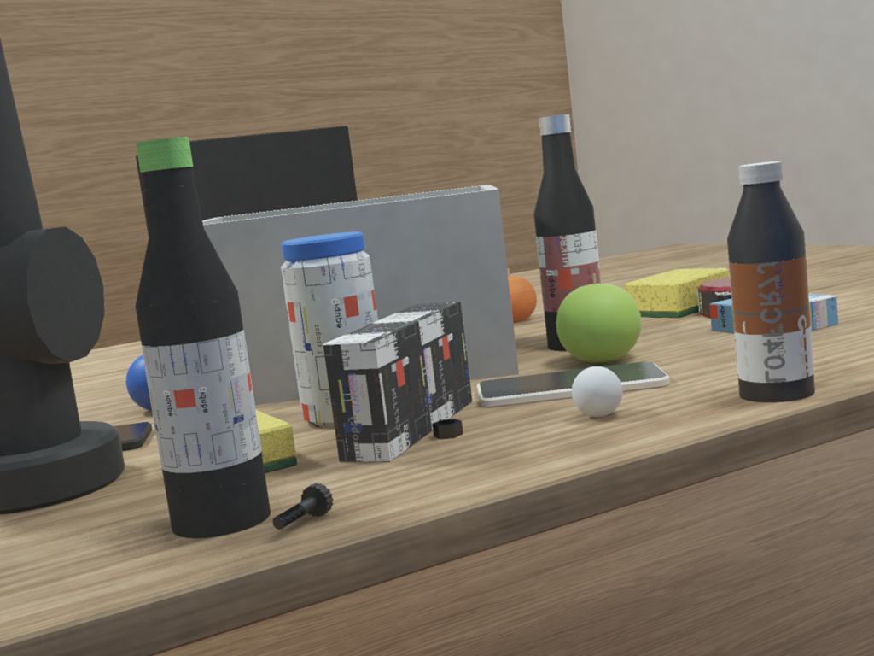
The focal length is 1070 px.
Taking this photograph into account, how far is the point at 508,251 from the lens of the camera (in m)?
5.50

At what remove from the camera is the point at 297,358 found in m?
0.86

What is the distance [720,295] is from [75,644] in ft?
2.61

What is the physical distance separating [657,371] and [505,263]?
6.79 inches

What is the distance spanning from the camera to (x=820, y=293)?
1.23 m

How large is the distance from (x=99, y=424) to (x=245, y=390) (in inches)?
9.11

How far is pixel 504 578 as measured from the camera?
224.5cm

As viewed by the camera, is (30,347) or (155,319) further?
(30,347)

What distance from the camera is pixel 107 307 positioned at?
13.924ft

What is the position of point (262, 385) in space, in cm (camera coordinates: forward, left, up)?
(98.6, 16.1, -5.3)

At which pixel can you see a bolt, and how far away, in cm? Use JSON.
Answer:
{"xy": [310, 505], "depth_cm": 62.8}

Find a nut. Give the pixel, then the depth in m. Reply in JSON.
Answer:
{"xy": [447, 429], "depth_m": 0.782}

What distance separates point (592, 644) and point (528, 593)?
0.894ft

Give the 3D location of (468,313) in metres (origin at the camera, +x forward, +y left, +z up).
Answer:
(0.974, -0.028, 0.014)

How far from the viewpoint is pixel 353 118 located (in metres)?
4.90

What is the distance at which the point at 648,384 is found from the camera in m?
0.86

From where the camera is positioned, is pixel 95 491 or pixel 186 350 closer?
pixel 186 350

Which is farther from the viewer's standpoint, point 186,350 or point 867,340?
point 867,340

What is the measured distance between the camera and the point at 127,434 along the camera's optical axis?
0.89 meters
